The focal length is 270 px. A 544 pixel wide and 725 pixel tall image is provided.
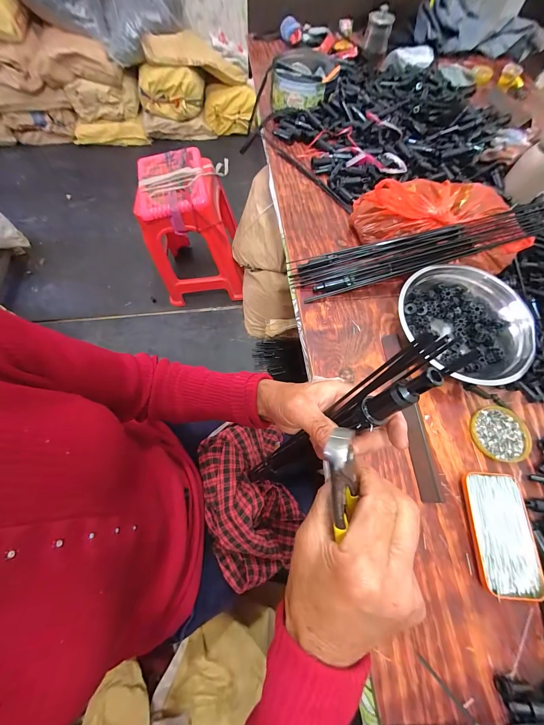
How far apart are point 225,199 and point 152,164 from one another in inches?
11.70

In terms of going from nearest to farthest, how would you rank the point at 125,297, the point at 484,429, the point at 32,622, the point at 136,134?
1. the point at 32,622
2. the point at 484,429
3. the point at 125,297
4. the point at 136,134

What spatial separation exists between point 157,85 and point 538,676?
274.5 centimetres

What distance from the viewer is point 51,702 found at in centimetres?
15.6

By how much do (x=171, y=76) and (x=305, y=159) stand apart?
1.77m

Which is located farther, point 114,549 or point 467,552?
point 467,552

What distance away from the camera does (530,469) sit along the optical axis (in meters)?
0.41

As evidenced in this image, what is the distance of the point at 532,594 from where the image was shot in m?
0.34

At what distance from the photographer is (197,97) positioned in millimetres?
1799

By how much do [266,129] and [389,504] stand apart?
3.136ft

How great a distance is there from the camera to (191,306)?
141.0cm

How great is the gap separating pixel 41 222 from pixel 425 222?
208.0 cm

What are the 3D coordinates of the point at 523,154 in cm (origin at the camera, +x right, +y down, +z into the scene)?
(55.6, -45.9, 59.7)

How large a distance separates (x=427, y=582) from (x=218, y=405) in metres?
0.36

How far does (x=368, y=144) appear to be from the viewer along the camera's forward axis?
72.2 cm

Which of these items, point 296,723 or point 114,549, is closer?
point 296,723

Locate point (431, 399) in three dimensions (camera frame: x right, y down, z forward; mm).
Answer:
(267, 62, 454)

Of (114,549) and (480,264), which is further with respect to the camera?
(480,264)

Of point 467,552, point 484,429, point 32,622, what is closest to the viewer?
point 32,622

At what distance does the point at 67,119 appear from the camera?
1784mm

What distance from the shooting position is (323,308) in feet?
1.71

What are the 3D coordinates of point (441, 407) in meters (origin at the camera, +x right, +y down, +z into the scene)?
(0.282, 0.074, 0.450)

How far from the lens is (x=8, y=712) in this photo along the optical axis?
0.467ft
